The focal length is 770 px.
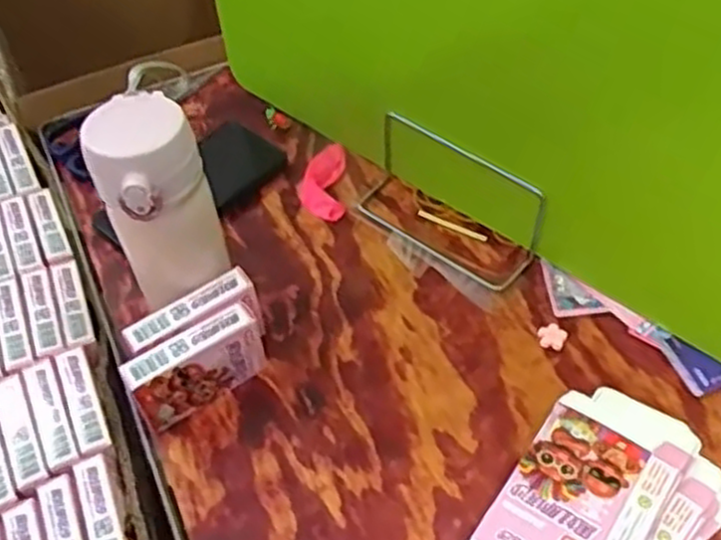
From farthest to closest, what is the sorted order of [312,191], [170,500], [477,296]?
[312,191]
[477,296]
[170,500]

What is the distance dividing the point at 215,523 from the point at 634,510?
0.264 m

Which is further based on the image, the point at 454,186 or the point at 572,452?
the point at 454,186

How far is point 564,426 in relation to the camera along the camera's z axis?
20.11 inches

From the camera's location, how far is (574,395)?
1.709 feet

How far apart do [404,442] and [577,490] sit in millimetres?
115

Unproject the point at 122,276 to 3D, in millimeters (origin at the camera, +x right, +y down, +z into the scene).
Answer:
(-194, 6, 626)

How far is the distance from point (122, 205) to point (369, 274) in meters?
0.222

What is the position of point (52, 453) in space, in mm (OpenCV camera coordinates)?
(-208, 124, 514)

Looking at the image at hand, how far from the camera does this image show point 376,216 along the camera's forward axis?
65.3cm

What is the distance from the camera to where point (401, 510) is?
49.8 centimetres

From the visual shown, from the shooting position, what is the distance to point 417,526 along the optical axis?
0.492 m

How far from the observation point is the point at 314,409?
0.545 metres

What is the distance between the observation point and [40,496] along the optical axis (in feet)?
1.640

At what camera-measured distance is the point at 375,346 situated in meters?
0.577

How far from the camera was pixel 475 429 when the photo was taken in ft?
1.737

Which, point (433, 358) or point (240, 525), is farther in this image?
point (433, 358)

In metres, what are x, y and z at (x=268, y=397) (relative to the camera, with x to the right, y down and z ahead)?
(-0.067, 0.092, 0.554)

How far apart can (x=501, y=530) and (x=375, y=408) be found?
0.122 metres

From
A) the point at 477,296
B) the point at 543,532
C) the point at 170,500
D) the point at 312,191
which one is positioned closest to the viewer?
the point at 543,532

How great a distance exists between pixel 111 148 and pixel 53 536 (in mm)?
247

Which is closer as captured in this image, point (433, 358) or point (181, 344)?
point (181, 344)

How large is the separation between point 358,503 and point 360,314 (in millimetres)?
151
